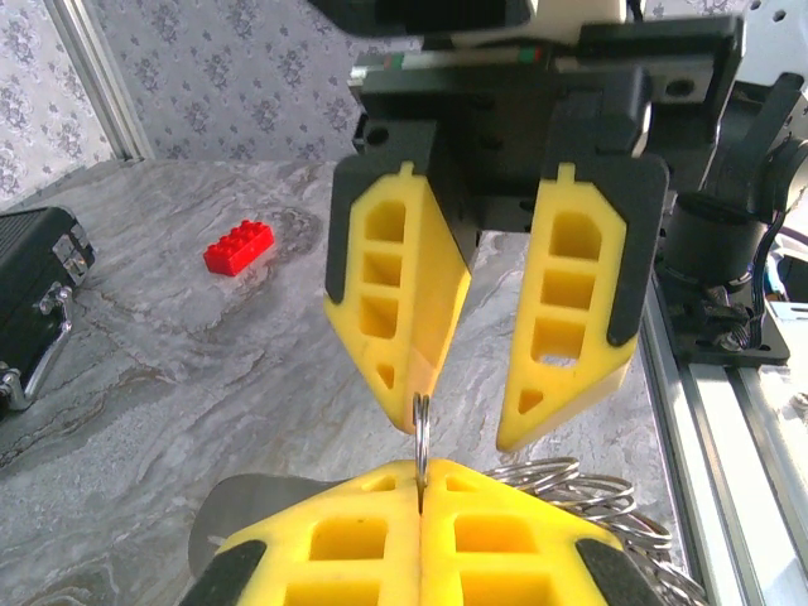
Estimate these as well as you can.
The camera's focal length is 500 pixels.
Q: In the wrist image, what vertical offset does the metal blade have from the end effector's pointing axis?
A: Target offset 14.6 cm down.
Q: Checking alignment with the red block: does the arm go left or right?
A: Confirmed: left.
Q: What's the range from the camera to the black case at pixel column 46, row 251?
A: I'd estimate 40.2 cm.
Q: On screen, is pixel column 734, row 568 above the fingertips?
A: No.
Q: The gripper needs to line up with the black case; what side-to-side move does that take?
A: Probably 30.4 cm to the left.
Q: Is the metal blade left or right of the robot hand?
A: From what I can see, left.
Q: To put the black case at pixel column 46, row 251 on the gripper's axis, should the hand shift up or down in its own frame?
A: You'd move down.
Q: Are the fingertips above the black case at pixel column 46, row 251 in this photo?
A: No.
